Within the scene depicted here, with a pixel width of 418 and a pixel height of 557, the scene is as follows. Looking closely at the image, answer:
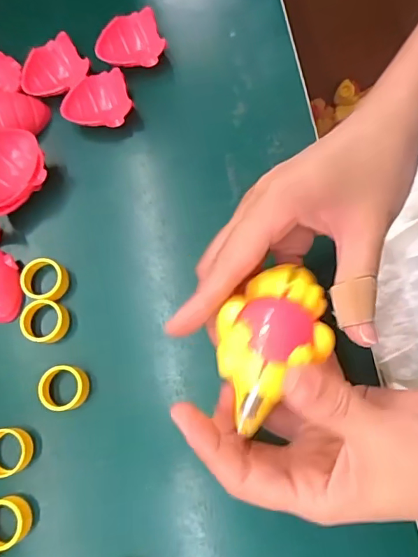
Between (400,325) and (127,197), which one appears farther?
(400,325)

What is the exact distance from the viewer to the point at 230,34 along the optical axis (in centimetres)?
32.3

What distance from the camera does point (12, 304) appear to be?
299mm

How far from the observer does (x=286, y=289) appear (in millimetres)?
214

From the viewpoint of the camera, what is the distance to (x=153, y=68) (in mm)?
321

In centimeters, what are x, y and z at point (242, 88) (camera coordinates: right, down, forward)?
(2.5, -12.7, 31.3)

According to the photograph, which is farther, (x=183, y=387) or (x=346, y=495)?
(x=183, y=387)

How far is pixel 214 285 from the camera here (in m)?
0.21

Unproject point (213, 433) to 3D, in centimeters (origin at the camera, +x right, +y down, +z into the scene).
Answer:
(0.4, 6.6, 20.5)

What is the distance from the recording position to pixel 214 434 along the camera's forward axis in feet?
0.67

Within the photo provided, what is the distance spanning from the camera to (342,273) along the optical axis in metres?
0.21

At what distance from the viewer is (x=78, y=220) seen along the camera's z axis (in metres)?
0.32

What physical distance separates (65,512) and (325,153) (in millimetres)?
241

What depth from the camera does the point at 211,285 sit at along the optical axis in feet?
0.69

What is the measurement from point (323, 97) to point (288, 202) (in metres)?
0.93

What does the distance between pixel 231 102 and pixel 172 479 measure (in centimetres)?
23.6

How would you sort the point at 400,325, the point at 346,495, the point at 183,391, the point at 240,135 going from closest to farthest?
the point at 346,495 < the point at 183,391 < the point at 240,135 < the point at 400,325

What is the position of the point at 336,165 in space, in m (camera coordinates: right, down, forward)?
(0.058, -0.051, 0.205)

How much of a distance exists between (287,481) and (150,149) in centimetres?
21.5

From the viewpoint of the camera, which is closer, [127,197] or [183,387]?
[183,387]

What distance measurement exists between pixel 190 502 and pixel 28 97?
27.1 cm

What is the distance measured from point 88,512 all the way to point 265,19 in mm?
330

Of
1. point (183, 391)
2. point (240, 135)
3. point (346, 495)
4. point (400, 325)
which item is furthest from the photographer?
point (400, 325)
